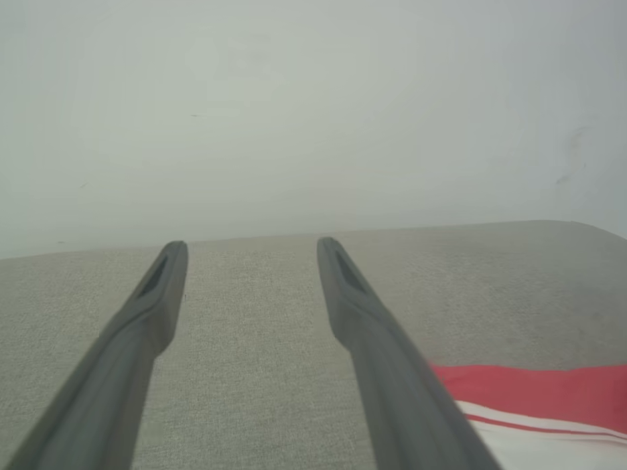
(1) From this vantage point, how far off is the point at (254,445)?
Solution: 230 mm
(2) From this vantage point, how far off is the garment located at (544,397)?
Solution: 285 mm
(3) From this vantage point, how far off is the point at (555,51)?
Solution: 676 mm
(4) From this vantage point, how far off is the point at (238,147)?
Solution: 587 mm
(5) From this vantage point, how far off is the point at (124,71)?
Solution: 478 mm
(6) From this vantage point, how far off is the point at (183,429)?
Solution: 231 mm
